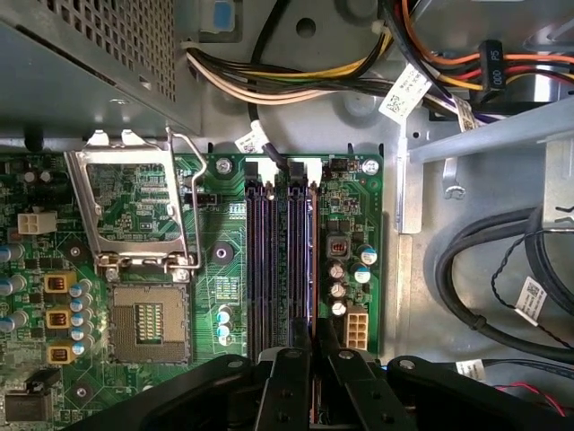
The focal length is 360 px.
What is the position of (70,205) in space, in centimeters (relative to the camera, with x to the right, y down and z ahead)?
(-10.9, -0.7, 17.7)

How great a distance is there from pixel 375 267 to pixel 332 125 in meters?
0.076

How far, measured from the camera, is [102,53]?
0.283 ft

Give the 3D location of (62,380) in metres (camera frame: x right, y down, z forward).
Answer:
(-0.119, 0.085, 0.186)

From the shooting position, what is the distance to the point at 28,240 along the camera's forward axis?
0.582 ft

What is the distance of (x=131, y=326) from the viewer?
18.0 centimetres

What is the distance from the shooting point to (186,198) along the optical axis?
6.64 inches

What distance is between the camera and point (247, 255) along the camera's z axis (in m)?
0.175

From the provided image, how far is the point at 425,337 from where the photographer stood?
0.197 m

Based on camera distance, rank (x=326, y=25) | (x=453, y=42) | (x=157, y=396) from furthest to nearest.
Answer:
(x=326, y=25) → (x=453, y=42) → (x=157, y=396)

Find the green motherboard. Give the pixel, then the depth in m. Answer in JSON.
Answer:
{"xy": [144, 202], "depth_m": 0.177}

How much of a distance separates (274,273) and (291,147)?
65mm

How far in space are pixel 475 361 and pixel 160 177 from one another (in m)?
0.185

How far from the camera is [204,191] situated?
17.6cm

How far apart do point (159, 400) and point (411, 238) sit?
0.488 feet

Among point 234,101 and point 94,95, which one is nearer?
point 94,95

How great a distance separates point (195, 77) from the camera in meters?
0.171

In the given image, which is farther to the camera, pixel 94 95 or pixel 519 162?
pixel 519 162
